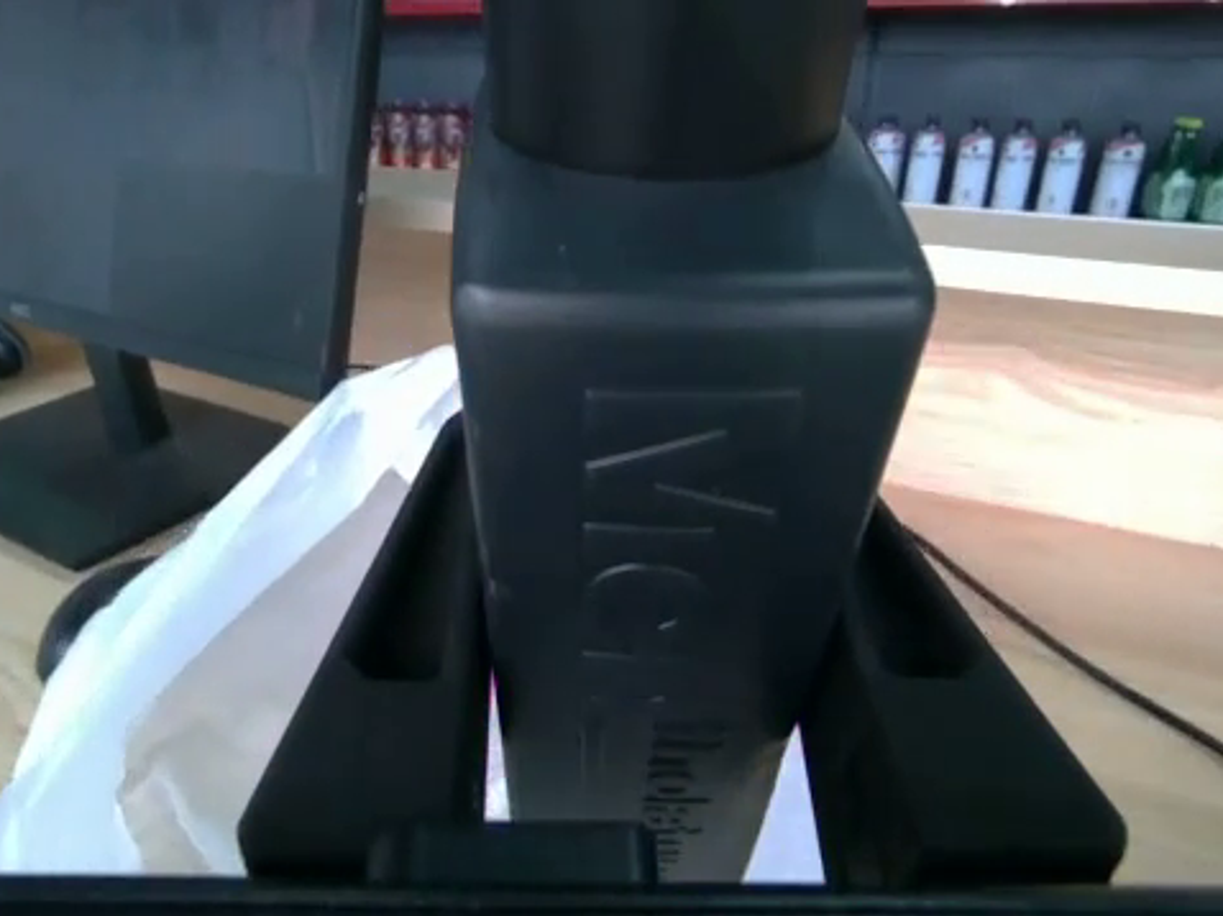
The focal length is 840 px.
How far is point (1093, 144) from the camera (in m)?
1.677
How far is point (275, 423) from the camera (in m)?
0.603
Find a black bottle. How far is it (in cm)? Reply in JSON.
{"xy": [692, 295], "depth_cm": 5.6}
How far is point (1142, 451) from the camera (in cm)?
46.2
